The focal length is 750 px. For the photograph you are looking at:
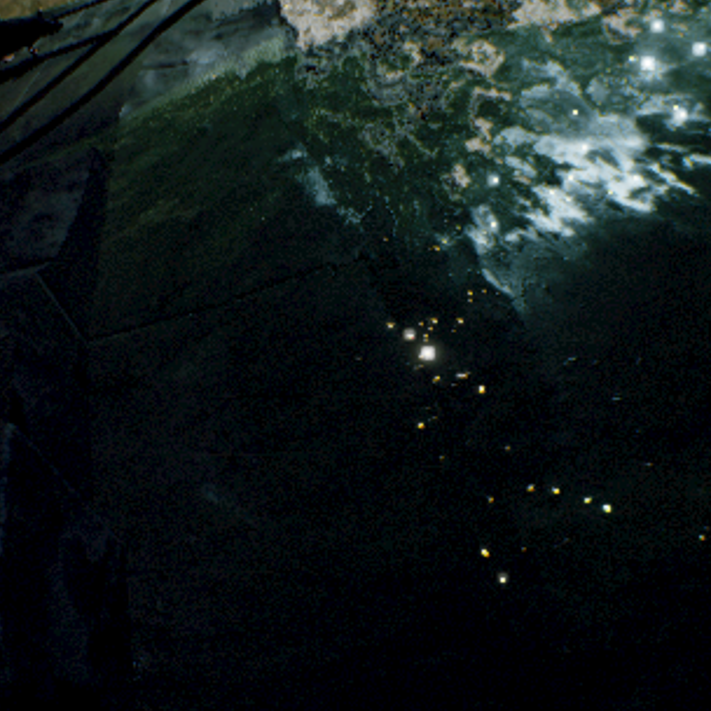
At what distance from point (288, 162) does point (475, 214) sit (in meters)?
0.58

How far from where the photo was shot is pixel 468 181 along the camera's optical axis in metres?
2.17

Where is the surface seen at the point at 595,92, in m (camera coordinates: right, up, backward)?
(0.66, 0.76, -2.29)

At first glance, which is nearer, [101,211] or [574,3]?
[101,211]

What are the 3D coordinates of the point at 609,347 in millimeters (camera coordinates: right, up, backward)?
(503, 22, -1669)

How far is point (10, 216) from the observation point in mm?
2088

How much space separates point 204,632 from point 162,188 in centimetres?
148

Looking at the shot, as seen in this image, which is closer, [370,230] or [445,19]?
[370,230]

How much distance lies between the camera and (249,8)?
3181 millimetres

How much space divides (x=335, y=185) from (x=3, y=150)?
4.68ft

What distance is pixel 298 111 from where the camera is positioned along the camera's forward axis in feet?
8.07

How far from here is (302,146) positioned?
2.30 metres

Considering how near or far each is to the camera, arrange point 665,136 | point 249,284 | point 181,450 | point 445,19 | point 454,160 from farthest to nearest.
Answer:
point 445,19 > point 454,160 > point 665,136 > point 249,284 > point 181,450

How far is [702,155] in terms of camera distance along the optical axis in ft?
6.54

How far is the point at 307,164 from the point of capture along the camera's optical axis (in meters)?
2.22

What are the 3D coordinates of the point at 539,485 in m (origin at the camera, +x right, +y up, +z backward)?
(0.32, -0.24, -1.49)

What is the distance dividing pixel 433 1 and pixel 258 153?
147 centimetres

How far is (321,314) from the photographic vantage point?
5.75 feet

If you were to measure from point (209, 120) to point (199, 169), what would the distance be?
32 cm

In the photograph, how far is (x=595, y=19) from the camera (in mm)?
2567

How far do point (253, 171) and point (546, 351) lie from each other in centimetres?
105

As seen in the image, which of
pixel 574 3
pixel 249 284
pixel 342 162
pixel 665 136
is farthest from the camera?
pixel 574 3

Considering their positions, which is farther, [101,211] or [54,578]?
[101,211]
